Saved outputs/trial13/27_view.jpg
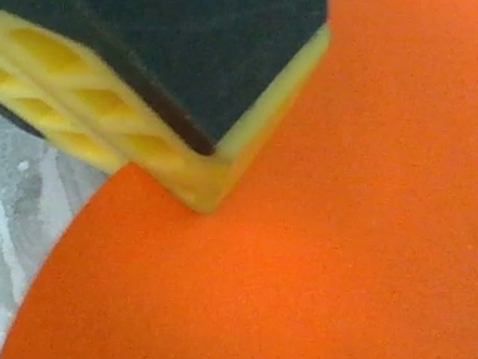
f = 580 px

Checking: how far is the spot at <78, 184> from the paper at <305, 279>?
5.7 cm

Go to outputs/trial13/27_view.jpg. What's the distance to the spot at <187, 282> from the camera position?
11.7 cm

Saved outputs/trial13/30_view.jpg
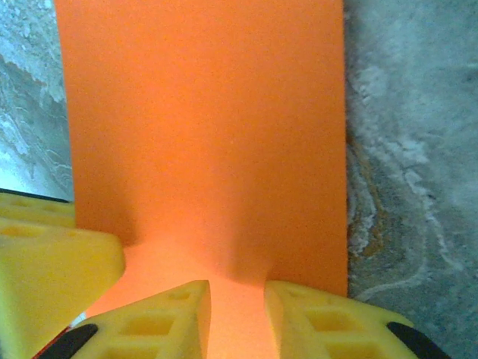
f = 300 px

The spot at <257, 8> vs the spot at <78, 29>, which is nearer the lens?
the spot at <257, 8>

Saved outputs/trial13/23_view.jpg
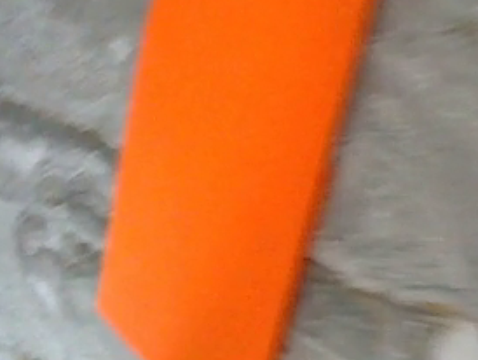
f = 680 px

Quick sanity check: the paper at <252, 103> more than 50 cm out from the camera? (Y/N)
N

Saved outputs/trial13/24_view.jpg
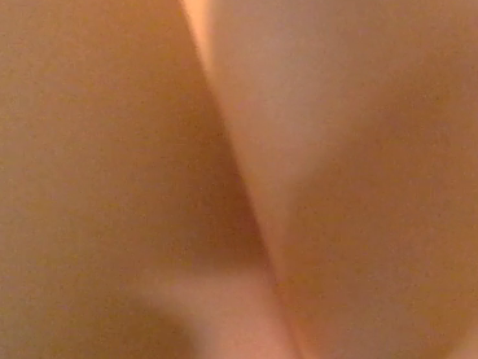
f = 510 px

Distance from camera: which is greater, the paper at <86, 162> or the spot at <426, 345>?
the spot at <426, 345>

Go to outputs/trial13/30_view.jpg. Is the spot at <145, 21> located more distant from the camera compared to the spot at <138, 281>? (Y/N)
N

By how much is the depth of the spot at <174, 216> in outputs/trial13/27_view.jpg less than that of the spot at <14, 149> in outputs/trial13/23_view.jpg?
21.5 cm

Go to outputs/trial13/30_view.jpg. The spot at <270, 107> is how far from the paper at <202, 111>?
2.1 cm

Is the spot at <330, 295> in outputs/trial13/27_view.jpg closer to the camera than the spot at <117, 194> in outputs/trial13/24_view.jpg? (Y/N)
N

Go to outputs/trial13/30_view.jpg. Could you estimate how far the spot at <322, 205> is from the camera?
7.0 cm

